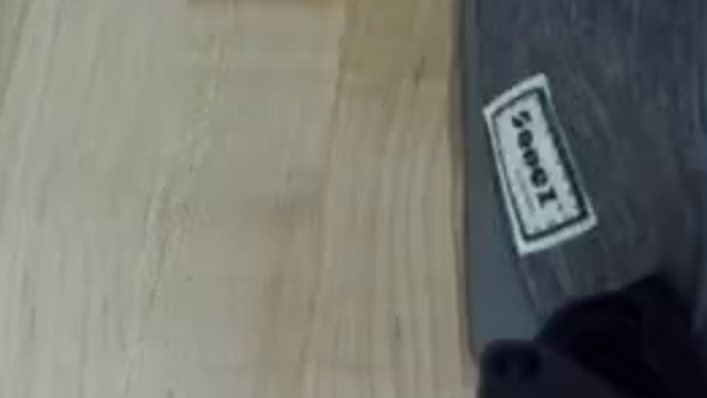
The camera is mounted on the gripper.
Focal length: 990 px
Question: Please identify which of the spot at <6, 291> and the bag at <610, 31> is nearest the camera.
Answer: bag at <610, 31>

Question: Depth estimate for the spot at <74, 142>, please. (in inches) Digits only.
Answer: 11

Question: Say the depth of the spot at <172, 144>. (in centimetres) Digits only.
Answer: 28

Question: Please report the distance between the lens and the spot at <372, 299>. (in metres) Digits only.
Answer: 0.26

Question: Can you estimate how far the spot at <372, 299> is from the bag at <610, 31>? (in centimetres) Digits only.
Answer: 10

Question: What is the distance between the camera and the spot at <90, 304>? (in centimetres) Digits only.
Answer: 26

